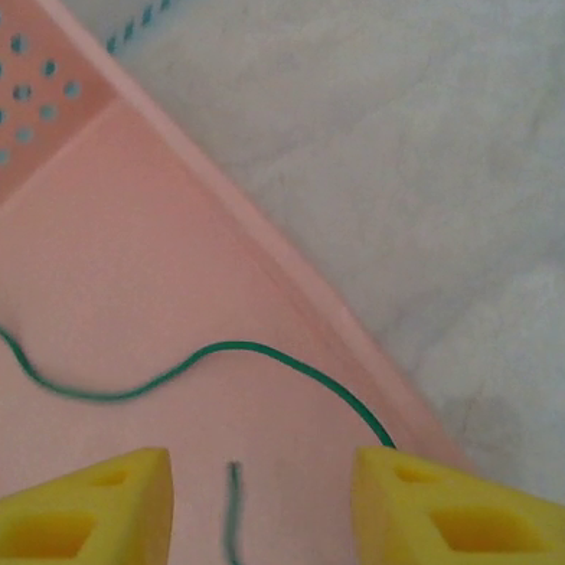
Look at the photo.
[request] Which direction, left or right, aligns the end effector with the pink basket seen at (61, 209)?
[reply] Left.
[request] How far forward, along the gripper's axis, is the pink basket from the tips of the jaws, in cm?
[reply] 17 cm.
